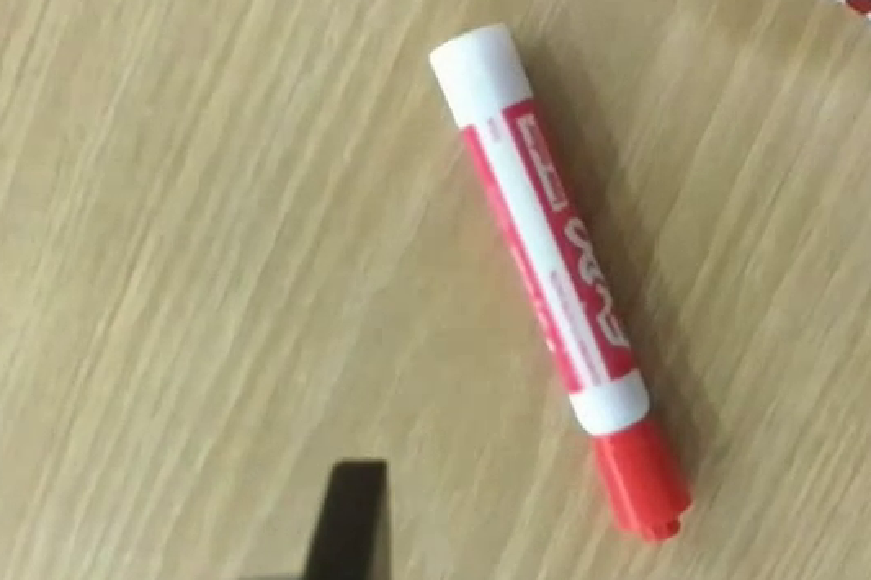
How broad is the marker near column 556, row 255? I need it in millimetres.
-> 17 millimetres.
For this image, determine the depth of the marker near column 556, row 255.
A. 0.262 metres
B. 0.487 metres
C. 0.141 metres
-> A.
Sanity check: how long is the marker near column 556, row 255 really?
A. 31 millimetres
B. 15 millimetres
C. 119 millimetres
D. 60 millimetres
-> C.
